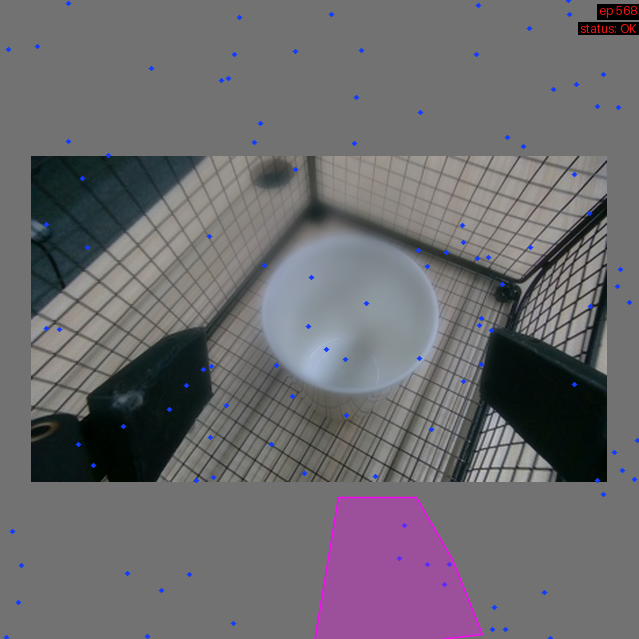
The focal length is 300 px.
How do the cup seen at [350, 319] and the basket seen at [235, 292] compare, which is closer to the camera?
The cup.
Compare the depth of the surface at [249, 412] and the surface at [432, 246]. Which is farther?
The surface at [432, 246].
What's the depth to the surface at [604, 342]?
Approximately 22.7cm.
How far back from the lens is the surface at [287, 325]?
Approximately 15.8cm.
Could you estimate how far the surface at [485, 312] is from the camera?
Approximately 23.6cm.
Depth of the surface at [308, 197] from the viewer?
Approximately 28.8cm.
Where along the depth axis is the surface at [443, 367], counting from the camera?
Approximately 21.9cm.
